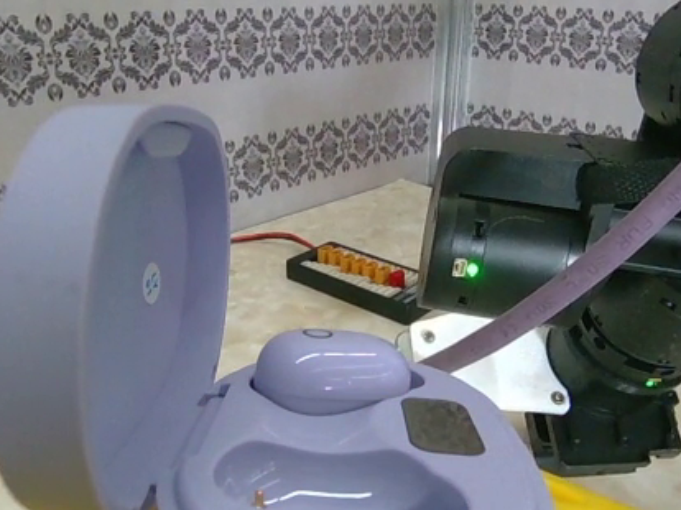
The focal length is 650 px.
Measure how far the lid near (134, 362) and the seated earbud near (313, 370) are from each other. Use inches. ~0.8 in
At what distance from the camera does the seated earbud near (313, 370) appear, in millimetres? ~81 mm
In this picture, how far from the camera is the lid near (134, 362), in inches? ~3.0 in
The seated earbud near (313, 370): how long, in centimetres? ~2.0 cm
